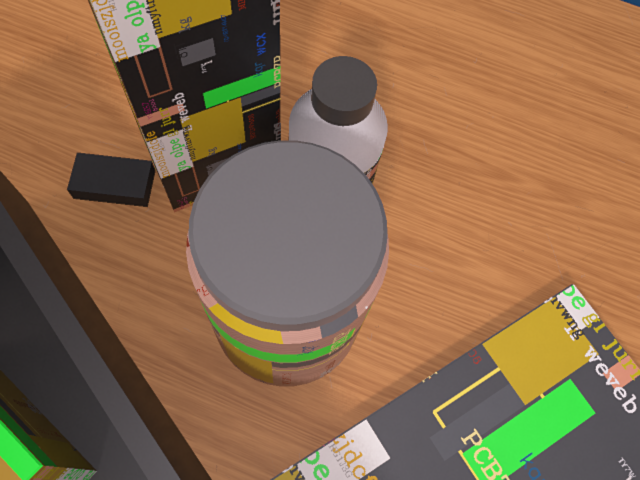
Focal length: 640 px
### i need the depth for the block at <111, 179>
38.5 centimeters

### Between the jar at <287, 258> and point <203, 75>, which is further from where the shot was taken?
point <203, 75>

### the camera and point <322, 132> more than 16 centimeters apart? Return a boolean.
true

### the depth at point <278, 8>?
26.9 centimeters

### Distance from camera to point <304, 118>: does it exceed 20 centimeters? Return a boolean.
true

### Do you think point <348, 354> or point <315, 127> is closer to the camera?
point <315, 127>

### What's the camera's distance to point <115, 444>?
34.1 centimeters

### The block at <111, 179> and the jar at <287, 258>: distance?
18.8 centimeters

